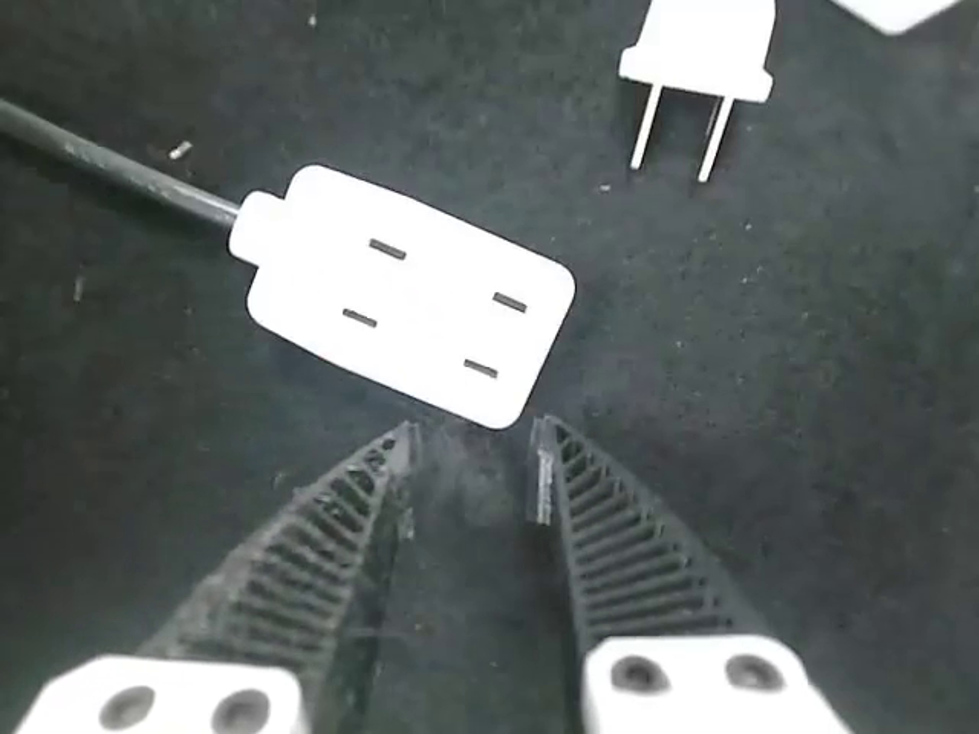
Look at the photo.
What's the distance between the loose two-prong plug located at (698,54) and the white outlet block located at (406,314)? Reply in plain English.
64 millimeters
Need depth of the white outlet block from the camera. Reply in plain English.
The camera is 120 millimeters from the white outlet block.
Planning a pinch grasp: is the white outlet block narrower than the 20 millimeters finger gap?
nope
Where along the depth axis is the loose two-prong plug, counting from the camera? Reply in plain English.
114 millimeters from the camera.
Need to know how long the white outlet block is before moving on. Reply in plain English.
Around 59 millimeters long.
